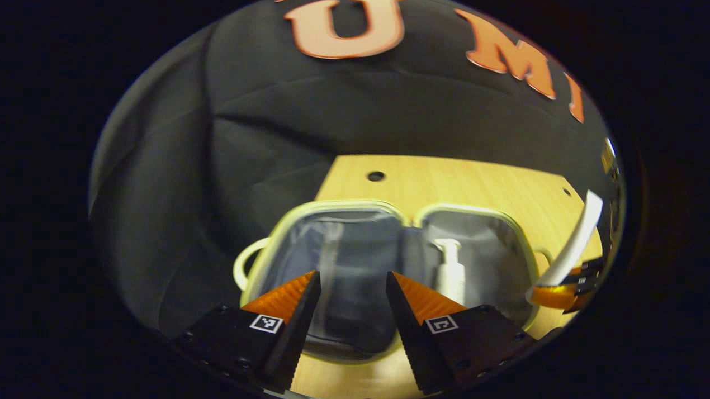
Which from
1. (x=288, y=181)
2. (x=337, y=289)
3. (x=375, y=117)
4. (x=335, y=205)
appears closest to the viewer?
(x=337, y=289)

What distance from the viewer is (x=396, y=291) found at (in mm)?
108

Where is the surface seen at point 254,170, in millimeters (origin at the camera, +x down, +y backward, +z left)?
(-128, -594, 379)

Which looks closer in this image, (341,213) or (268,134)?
(341,213)

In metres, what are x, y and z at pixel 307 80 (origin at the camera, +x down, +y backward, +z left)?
(-0.368, -0.373, 0.127)

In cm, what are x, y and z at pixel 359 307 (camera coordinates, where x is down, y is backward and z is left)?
(18.1, -21.9, -0.7)

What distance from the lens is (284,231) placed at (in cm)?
32.3

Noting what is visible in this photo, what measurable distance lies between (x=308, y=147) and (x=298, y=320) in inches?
24.16

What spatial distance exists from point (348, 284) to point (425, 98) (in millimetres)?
531

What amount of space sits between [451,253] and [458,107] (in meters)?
0.454

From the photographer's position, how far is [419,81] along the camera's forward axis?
0.349 m

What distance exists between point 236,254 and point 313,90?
0.770 m

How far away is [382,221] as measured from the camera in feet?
1.092

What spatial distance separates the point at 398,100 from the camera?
41.5 centimetres

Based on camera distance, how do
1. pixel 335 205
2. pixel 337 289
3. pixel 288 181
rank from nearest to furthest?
pixel 337 289, pixel 335 205, pixel 288 181

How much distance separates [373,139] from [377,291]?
495 mm

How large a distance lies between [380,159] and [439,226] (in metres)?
0.368

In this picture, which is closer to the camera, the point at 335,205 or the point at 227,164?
the point at 335,205

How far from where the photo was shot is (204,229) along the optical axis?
19.01 inches

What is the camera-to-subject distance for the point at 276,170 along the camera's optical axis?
0.633 m

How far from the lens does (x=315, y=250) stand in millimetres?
321

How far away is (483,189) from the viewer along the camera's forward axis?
17.81 inches

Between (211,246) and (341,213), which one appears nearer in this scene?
(341,213)
